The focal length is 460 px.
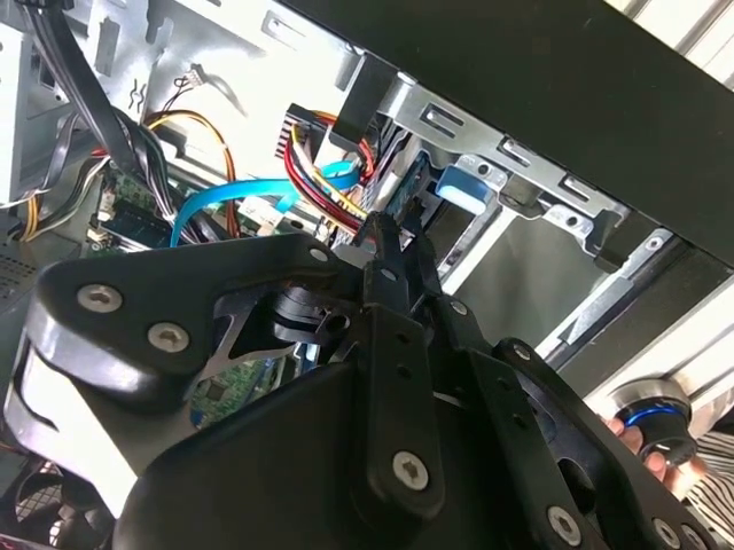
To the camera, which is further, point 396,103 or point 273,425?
point 396,103

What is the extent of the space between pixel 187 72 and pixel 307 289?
0.768 feet

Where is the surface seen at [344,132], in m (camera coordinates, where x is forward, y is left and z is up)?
(0.129, 0.006, 0.040)

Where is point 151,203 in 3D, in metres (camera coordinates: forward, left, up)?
(0.315, 0.148, 0.049)

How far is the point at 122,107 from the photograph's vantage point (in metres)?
0.237

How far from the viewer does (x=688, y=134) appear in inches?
4.69

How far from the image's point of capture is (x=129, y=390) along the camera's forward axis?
6.5cm

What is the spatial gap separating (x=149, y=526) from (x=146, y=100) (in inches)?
9.54

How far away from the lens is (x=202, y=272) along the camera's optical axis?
0.087 m

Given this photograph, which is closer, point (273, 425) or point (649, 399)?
point (273, 425)

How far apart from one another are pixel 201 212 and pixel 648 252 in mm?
220

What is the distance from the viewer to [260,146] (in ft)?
1.003

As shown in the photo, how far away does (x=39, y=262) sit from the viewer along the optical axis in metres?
0.317

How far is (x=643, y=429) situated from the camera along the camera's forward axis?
38.0 centimetres

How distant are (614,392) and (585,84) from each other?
1.236 feet

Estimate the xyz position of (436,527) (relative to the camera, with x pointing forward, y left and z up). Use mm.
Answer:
(64, -10, -36)

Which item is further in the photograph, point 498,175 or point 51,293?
point 498,175

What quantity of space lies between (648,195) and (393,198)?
7.9 centimetres

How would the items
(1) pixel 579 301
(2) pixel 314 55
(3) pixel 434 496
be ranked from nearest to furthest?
(3) pixel 434 496, (2) pixel 314 55, (1) pixel 579 301

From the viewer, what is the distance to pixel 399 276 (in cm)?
12.4

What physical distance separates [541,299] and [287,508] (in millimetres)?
190

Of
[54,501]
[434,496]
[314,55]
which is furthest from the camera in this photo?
[54,501]

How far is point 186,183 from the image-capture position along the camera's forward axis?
12.47 inches
